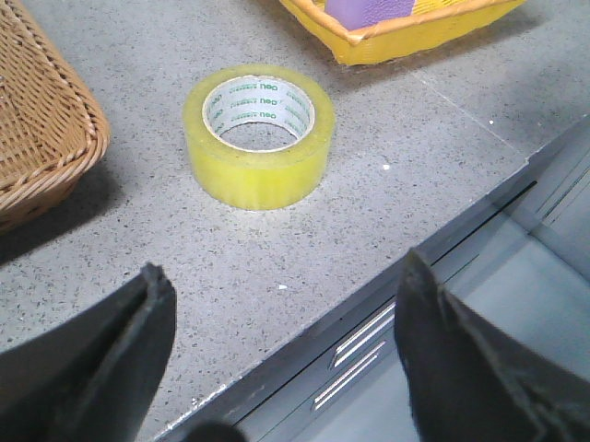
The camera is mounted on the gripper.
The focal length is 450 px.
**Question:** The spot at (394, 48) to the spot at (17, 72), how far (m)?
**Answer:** 0.309 meters

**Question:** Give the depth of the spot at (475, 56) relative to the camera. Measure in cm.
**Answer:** 46.8 centimeters

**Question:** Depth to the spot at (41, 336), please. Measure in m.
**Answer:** 0.076 meters

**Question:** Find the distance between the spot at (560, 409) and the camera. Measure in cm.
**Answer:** 6.2 centimeters

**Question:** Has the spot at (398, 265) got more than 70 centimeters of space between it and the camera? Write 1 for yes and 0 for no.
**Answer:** 0

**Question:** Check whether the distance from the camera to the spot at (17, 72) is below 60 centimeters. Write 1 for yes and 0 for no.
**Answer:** 1

